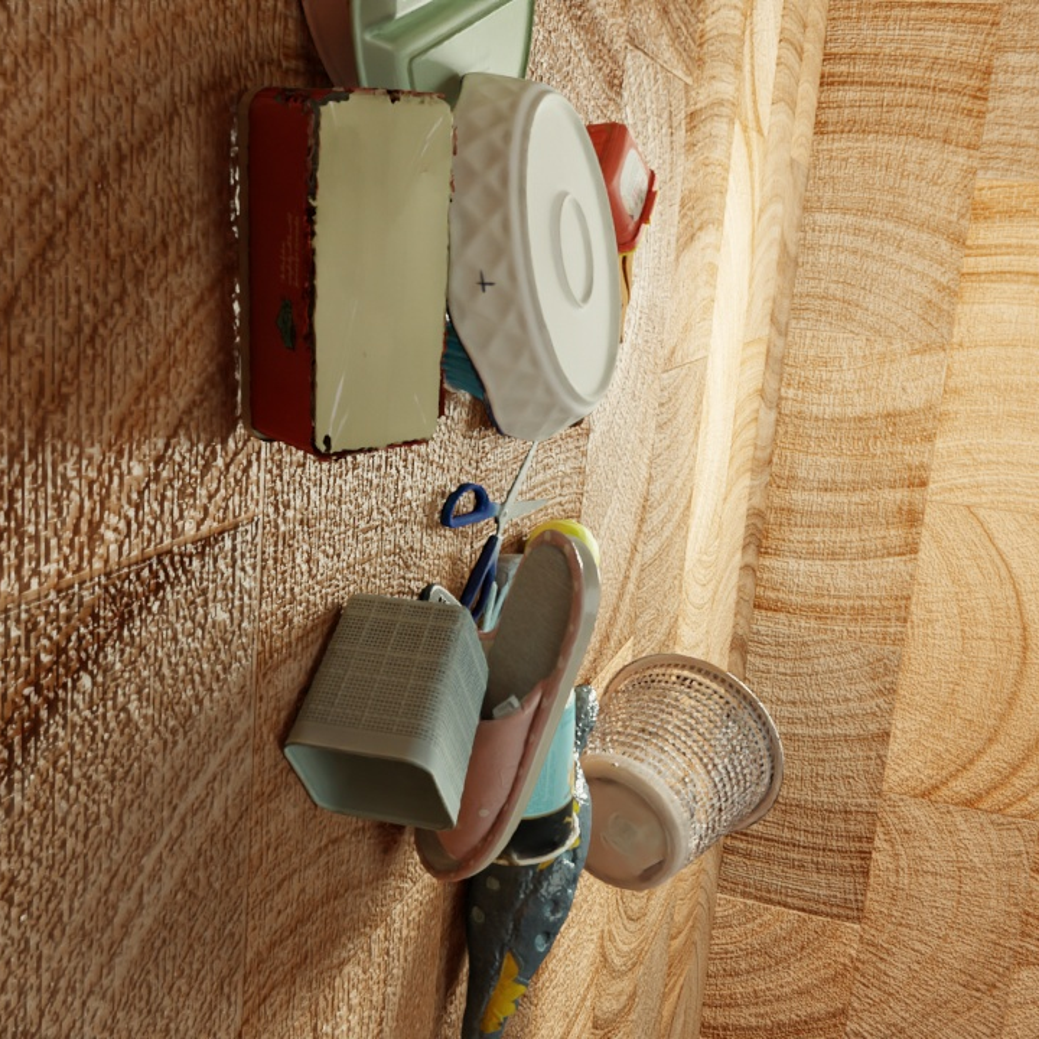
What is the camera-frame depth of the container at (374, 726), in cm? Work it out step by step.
Opposite edges: (387, 595), (387, 823)
Actual span across the view ≈ 13.5 cm
Apparent span = 823 − 595 = 228 px
Focal length ≈ 1320 px
Depth = focal length × actual span / apparent span = 1320 × 13.5 / 228 = 78.2 cm
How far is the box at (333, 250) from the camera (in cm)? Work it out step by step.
Opposite edges: (345, 91), (345, 454)
Actual span across the view ≈ 17.1 cm
Apparent span = 454 − 91 = 363 px
Depth = focal length × actual span / apparent span = 1320 × 17.1 / 363 = 62.2 cm
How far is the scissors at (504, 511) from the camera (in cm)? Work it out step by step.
Opposite edges: (535, 442), (464, 606)
Actual span across the view ≈ 13.6 cm
Apparent span = √((535 − 464)² + (606 − 442)²) = 179 px
Depth = focal length × actual span / apparent span = 1320 × 13.6 / 179 = 100.3 cm
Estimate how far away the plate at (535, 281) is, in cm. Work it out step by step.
Opposite edges: (532, 81), (532, 442)
Actual span across the view ≈ 20.0 cm
Apparent span = 442 − 81 = 361 px
Depth = focal length × actual span / apparent span = 1320 × 20.0 / 361 = 73.1 cm
